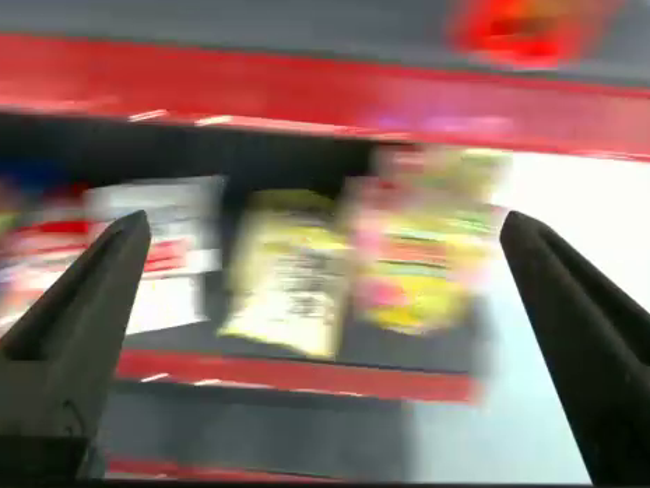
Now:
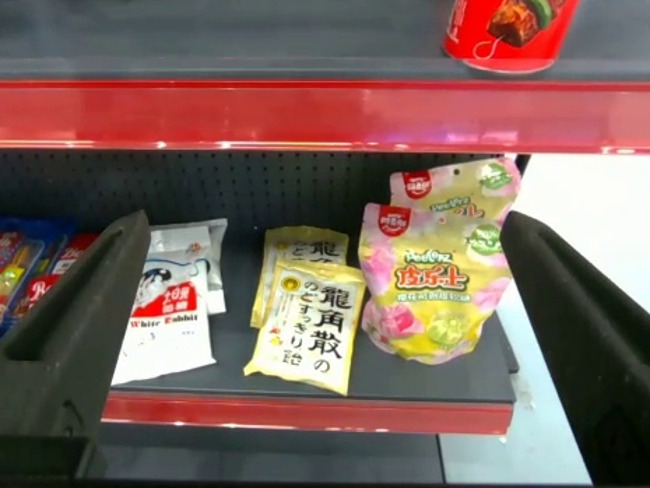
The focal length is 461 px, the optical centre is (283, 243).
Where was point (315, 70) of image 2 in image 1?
[325, 49]
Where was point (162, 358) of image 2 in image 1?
[148, 316]
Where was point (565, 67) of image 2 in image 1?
[575, 68]
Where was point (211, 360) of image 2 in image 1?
[198, 318]
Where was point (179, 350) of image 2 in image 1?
[166, 307]
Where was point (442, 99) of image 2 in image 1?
[452, 90]
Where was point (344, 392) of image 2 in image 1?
[325, 356]
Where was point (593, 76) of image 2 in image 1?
[604, 78]
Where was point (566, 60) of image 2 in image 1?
[577, 61]
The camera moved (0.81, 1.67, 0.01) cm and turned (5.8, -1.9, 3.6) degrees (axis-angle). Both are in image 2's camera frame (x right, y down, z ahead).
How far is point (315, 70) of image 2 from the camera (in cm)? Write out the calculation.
In image 1: (325, 49)
Lens distortion: small
Corrected for the turn = (325, 49) rotated by (-5.8, 1.9, -3.6) degrees = (328, 99)
Disparity in y = 99 - 70 = 29 px
Pixels from centre = 99 - 243 = -144 px
Depth = (focal length * move down - pixels from centre * move ahead) / disparity = (461 * 1.67 - (-144) * 0.01) / 29 = (769.87 - (-1.44)) / 29 = 771.31 / 29 = 26.6 cm
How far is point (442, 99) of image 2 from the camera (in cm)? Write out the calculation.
In image 1: (452, 90)
Lens distortion: small
Corrected for the turn = (452, 90) rotated by (-5.8, 1.9, -3.6) degrees = (456, 128)
Disparity in y = 128 - 99 = 29 px
Pixels from centre = 128 - 243 = -115 px
Depth = (focal length * move down - pixels from centre * move ahead) / disparity = (461 * 1.67 - (-115) * 0.01) / 29 = (769.87 - (-1.15)) / 29 = 771.02 / 29 = 26.6 cm
